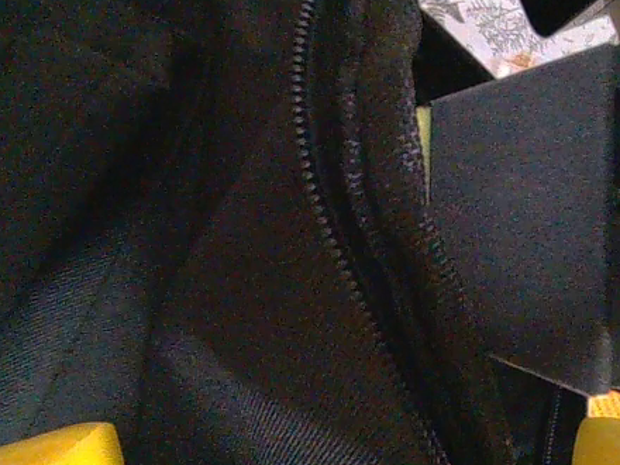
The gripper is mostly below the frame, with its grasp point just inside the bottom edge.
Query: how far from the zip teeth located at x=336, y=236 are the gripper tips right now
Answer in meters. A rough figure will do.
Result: around 0.04 m
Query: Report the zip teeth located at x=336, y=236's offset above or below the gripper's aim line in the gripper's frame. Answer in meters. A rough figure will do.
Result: up: 0.03 m
